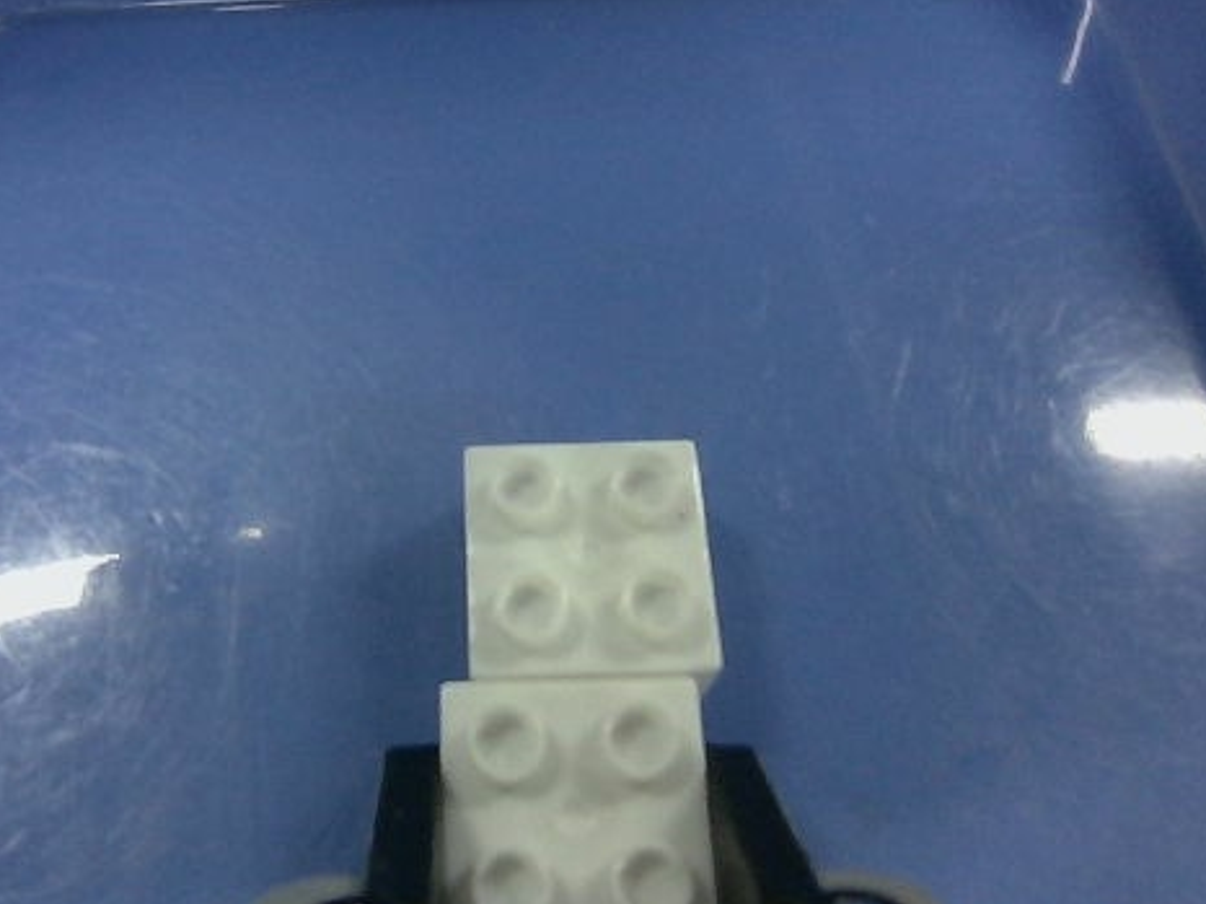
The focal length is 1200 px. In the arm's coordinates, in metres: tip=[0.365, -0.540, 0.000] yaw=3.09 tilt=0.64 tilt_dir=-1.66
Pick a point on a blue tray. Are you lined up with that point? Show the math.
Blue tray: pixel (166, 286)
Spot straight below the gripper: (572, 830)
Error right in the picture ≈ -0.064 m
Error up in the picture ≈ 0.088 m
Picture right, in the arm's axes = (cos(yaw), sin(yaw)) = (cos(3.09), sin(3.09)) = (-0.999, 0.052)
Picture up, in the arm's axes = (-sin(yaw), cos(yaw)) = (-0.052, -0.999)
Move = error right × picture right + error up × picture up = -0.064 × (-0.999, 0.052) + 0.088 × (-0.052, -0.999) = (0.059, -0.091) m
Goal = tip + move = (0.365, -0.540) + (0.059, -0.091) = (0.424, -0.631) m
Distance to move = √(0.059² + (-0.091)²) = 0.108 m
Lined up (within 0.02 m)? 0.108 ≥ 0.02, so no
